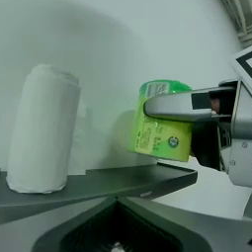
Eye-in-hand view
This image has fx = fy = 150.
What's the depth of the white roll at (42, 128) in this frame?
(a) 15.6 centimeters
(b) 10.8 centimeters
(b) 10.8 centimeters
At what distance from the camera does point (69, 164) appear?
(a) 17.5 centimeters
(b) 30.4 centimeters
(a) 17.5 centimeters
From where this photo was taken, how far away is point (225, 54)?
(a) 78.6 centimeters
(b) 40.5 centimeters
(a) 78.6 centimeters
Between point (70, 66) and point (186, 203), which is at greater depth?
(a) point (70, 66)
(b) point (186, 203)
(b) point (186, 203)
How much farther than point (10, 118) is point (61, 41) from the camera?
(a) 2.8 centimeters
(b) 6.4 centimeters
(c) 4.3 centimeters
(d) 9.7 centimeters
(c) 4.3 centimeters
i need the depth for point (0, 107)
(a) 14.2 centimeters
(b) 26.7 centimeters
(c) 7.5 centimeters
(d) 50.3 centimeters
(a) 14.2 centimeters
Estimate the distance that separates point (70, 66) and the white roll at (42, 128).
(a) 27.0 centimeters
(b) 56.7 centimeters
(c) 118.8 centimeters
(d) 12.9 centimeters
(d) 12.9 centimeters
